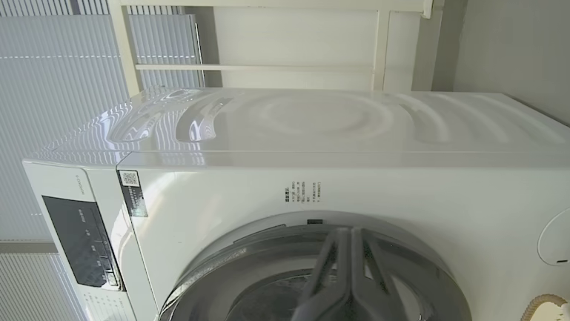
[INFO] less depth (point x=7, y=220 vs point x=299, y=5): point x=299, y=5
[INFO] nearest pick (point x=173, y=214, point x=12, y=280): point x=173, y=214
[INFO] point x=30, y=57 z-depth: 121.7 cm
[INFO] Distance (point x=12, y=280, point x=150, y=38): 115.6 cm
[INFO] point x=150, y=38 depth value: 113.6 cm
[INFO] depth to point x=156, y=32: 112.8 cm
